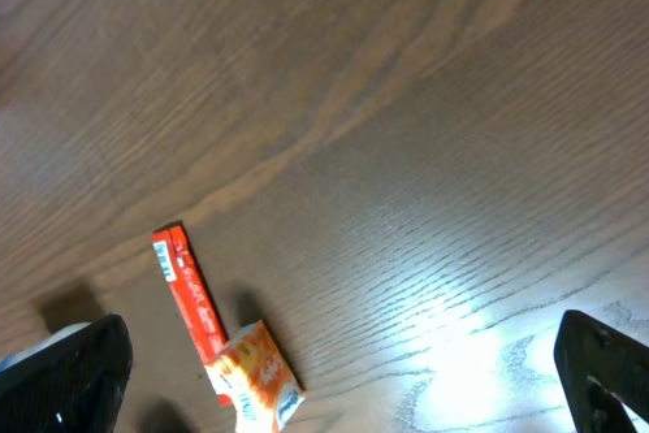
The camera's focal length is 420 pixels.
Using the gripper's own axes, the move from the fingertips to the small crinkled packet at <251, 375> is 0.06 m left, 0.17 m down and 0.15 m forward.
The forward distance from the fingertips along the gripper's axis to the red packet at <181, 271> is 0.21 m.
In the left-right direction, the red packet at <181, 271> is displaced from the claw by 0.12 m left.
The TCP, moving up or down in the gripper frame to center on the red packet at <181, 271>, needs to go 0.12 m down.
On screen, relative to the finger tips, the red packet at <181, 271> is higher.
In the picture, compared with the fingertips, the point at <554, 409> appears lower.
